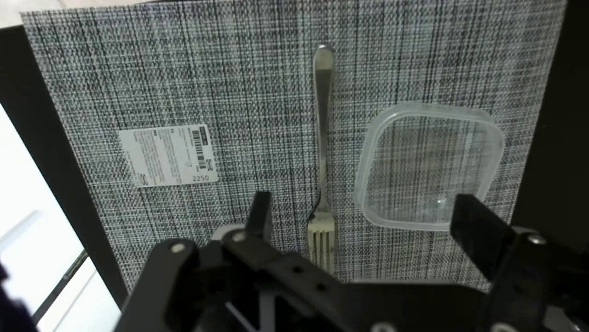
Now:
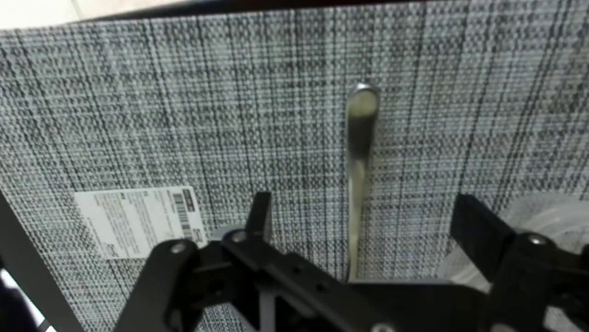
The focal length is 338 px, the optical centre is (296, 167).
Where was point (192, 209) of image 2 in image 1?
[206, 143]
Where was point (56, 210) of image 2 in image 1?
[104, 146]
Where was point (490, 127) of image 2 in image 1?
[408, 76]
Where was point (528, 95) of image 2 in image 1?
[428, 54]
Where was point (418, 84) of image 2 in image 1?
[358, 46]
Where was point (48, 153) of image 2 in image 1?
[103, 99]
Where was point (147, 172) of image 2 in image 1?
[174, 113]
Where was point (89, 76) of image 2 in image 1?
[138, 40]
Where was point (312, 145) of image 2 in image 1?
[291, 92]
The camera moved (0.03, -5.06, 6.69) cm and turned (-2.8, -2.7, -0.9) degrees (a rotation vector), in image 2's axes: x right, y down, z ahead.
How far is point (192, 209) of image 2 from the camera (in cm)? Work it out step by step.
In image 1: (206, 143)
Lens distortion: small
With the camera's turn undone = (206, 143) rotated by (2.8, 2.7, 0.9) degrees = (223, 125)
Disparity in y = 125 - 209 = -84 px
Pixels from centre = 125 - 167 = -42 px
Depth = (focal length · move down - pixels from centre · move ahead) / disparity = (338 · (-5.06) - (-42) · 6.69) / (-84) = (-1710.28 - (-280.98)) / (-84) = -1429.3 / (-84) = 17.0 cm
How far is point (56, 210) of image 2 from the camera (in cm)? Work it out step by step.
In image 1: (104, 146)
Lens distortion: small
With the camera's turn undone = (104, 146) rotated by (2.8, 2.7, 0.9) degrees = (124, 127)
Disparity in y = 127 - 210 = -83 px
Pixels from centre = 127 - 167 = -40 px
Depth = (focal length · move down - pixels from centre · move ahead) / disparity = (338 · (-5.06) - (-40) · 6.69) / (-83) = (-1710.28 - (-267.6)) / (-83) = -1442.68 / (-83) = 17.4 cm
